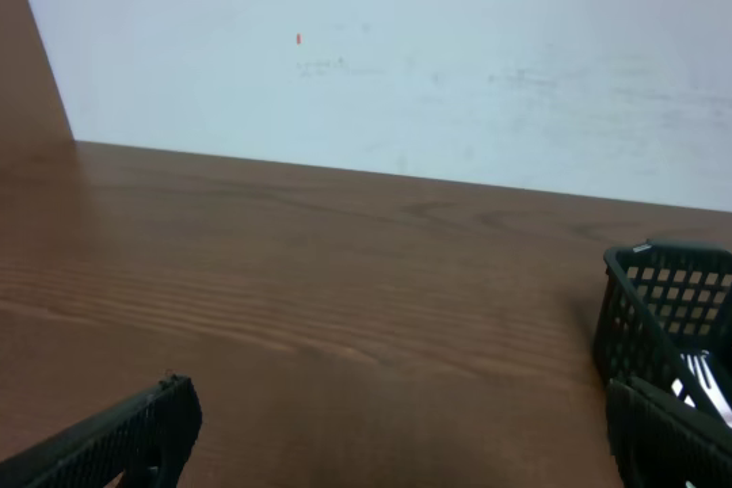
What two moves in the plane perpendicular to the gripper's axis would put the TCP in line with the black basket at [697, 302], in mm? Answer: 230 right, 115 down
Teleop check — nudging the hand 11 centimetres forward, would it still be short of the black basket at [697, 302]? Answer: Yes.
